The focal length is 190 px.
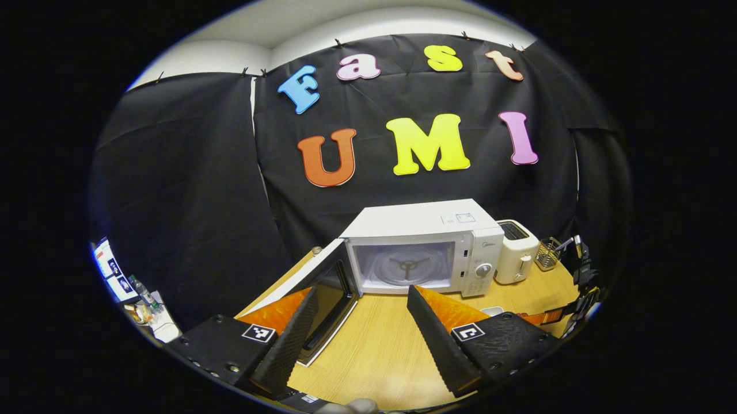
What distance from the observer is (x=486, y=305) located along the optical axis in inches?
13.97

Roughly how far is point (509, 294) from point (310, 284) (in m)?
0.54

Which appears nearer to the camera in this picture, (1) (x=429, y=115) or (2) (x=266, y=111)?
(1) (x=429, y=115)

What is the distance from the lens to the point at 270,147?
84.3cm

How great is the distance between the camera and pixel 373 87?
68.1cm

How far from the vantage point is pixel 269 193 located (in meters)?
0.91

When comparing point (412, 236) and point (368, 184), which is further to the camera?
point (368, 184)

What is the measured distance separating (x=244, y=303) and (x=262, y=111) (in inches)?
50.07

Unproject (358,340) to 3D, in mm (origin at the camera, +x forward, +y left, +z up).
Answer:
(346, 19, -364)

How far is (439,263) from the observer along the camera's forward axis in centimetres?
53.2

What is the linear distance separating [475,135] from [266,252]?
125.3cm

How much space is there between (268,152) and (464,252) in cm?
101.0

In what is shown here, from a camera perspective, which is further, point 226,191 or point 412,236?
point 226,191

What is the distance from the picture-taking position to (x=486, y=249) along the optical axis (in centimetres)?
33.1

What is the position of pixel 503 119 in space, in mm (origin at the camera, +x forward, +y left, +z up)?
(560, -620, 468)

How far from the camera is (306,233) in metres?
0.95

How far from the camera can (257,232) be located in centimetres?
86.6

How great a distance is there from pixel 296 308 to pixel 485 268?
40.9 centimetres

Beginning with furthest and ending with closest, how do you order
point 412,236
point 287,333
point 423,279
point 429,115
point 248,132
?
1. point 248,132
2. point 429,115
3. point 423,279
4. point 412,236
5. point 287,333

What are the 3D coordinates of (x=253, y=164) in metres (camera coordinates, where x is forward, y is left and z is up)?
(0.823, 0.608, 0.281)

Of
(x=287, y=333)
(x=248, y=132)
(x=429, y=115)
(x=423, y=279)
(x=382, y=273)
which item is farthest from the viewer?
(x=248, y=132)

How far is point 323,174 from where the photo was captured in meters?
0.84

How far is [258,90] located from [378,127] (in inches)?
32.16
